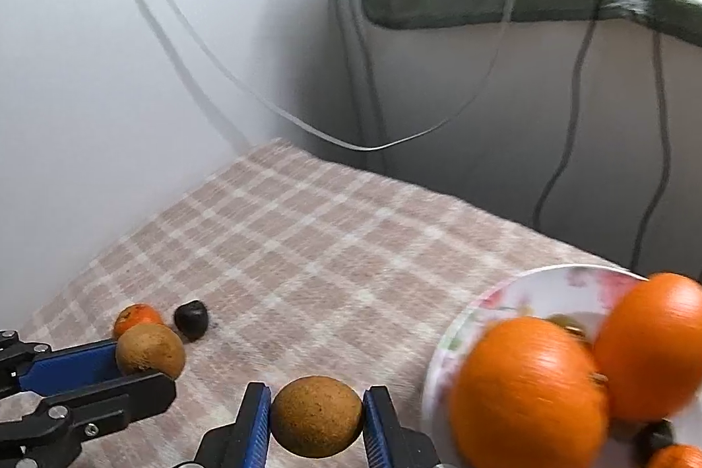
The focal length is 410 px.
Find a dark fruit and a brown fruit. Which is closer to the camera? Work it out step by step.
Dark fruit: pixel (190, 316), depth ≈ 26.1 cm
Brown fruit: pixel (315, 418), depth ≈ 10.7 cm
Comparison: 10.7 < 26.1
Answer: brown fruit
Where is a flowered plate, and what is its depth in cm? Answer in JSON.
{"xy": [564, 280], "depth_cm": 19.7}
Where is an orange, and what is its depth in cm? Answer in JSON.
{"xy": [527, 406], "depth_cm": 11.8}
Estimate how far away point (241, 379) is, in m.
0.24
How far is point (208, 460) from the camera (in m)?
0.09
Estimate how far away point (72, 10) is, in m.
0.25
